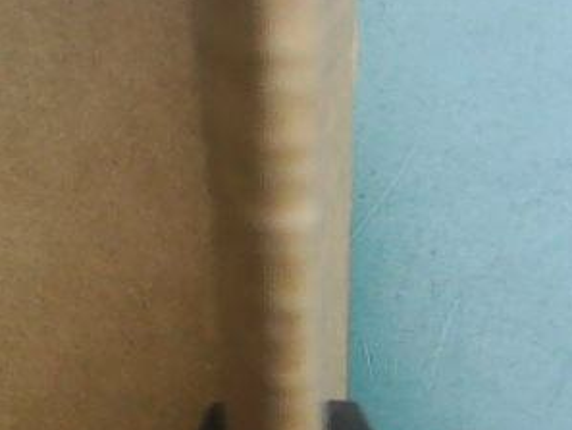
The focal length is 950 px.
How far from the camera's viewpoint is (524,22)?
0.343 metres

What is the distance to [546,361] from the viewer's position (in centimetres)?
32.0

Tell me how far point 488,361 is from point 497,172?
65 mm

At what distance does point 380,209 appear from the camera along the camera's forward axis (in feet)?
1.091

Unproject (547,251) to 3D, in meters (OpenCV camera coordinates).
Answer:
(0.089, 0.013, 0.327)

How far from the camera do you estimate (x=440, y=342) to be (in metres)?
0.323

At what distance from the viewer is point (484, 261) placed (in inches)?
12.88

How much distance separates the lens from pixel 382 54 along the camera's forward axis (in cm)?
34.4

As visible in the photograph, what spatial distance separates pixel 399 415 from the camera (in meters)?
0.319

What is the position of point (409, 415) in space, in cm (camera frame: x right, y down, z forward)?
(4.1, 6.7, 31.9)

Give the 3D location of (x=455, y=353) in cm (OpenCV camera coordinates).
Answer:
(5.7, 4.7, 32.2)

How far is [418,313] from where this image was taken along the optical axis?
325 millimetres

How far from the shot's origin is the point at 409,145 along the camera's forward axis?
0.336 meters
